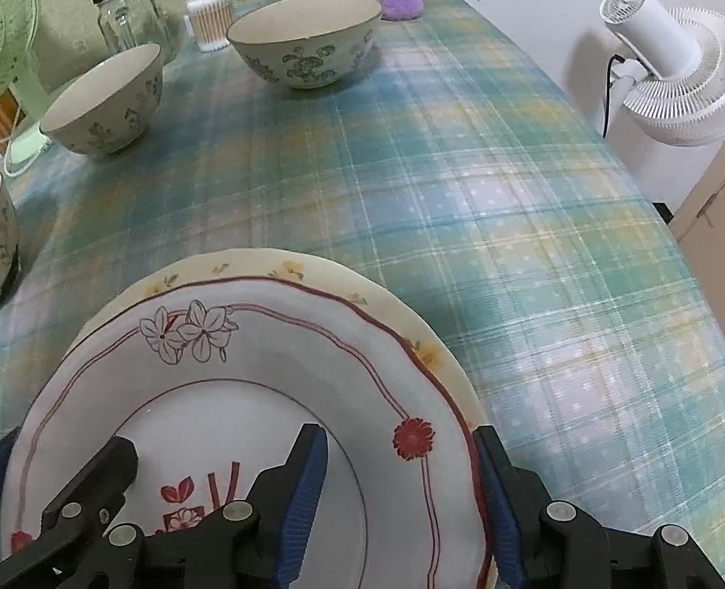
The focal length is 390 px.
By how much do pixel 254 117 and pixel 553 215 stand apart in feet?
0.78

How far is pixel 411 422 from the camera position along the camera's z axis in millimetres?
105

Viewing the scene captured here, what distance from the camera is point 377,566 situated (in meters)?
0.10

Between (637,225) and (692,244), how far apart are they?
1143 mm

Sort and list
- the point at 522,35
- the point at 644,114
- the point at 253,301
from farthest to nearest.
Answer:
the point at 522,35, the point at 644,114, the point at 253,301

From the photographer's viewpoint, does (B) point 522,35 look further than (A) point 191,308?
Yes

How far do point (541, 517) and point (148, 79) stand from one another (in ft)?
1.17

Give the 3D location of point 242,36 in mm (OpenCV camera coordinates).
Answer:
(-102, -215, 264)

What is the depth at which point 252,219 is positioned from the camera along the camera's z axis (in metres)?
0.23

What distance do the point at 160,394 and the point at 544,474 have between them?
16.6 centimetres

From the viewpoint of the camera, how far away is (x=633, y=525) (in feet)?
0.42

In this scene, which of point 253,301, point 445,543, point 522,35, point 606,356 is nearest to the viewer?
point 445,543

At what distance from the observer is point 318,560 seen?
104 millimetres

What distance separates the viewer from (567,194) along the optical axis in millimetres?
228

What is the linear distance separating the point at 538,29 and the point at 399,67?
43.7 centimetres

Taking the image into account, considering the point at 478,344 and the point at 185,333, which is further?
the point at 478,344

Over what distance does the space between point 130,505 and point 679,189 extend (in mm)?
1431

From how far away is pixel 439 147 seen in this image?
0.835 ft

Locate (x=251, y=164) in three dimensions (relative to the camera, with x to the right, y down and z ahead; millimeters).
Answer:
(-79, -93, 261)

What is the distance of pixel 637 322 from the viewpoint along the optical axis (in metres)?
0.18

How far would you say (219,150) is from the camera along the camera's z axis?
0.28 m

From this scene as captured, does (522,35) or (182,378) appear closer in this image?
(182,378)

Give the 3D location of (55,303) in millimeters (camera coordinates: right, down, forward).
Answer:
(-221, -1, 220)
